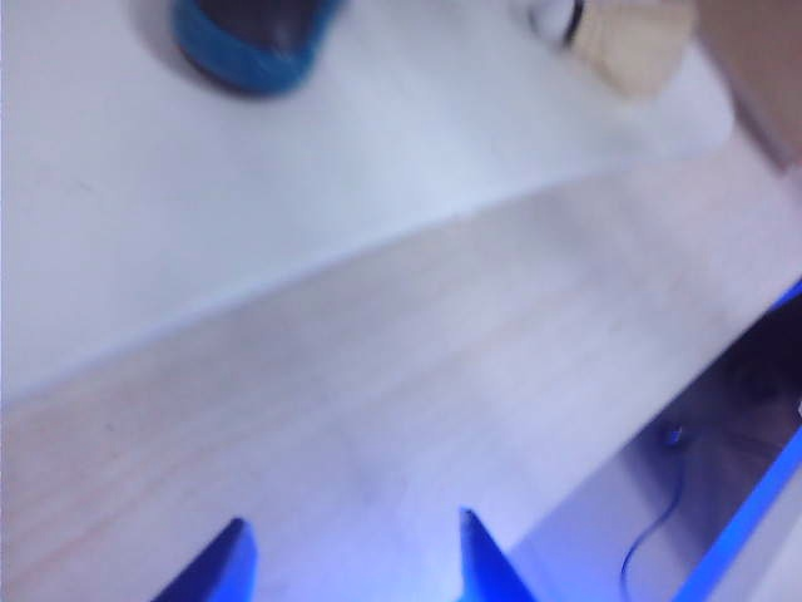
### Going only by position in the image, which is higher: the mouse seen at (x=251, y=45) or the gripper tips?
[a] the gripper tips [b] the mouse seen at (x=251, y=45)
[b]

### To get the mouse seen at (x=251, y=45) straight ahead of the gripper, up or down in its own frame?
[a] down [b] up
[b]

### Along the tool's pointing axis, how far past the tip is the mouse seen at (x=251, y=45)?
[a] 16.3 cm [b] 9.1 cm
[a]

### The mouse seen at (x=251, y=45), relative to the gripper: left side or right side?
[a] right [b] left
[b]

